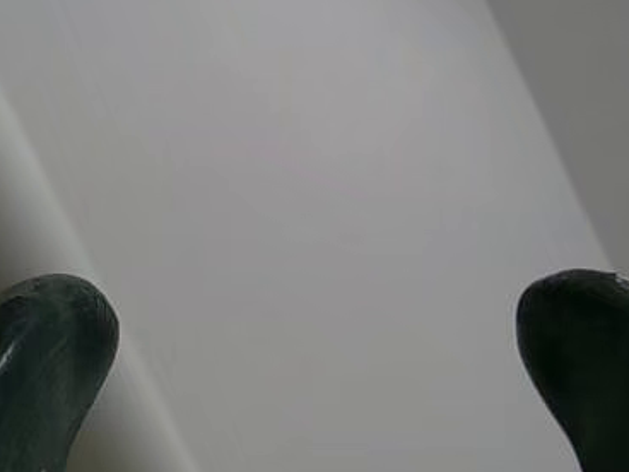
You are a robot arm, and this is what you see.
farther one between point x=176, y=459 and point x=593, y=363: Point x=176, y=459.
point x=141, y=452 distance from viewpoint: 10 cm.
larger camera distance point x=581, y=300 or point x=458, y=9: Point x=458, y=9.
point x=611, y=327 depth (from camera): 8 cm.
